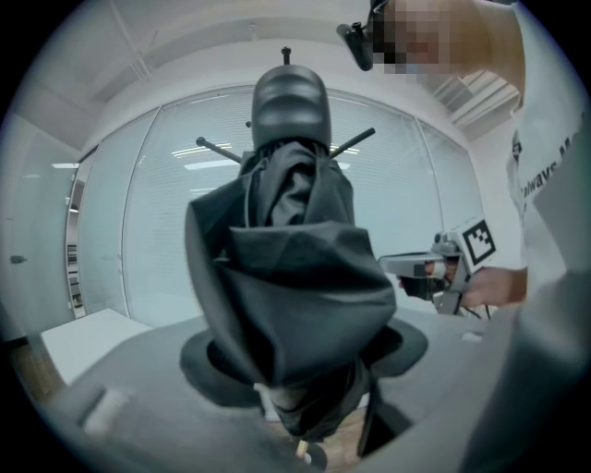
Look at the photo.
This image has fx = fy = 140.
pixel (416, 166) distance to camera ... 32.4 inches
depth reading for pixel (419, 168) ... 32.8 inches
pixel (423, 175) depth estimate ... 32.7 inches
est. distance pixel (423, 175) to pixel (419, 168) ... 2.6 inches
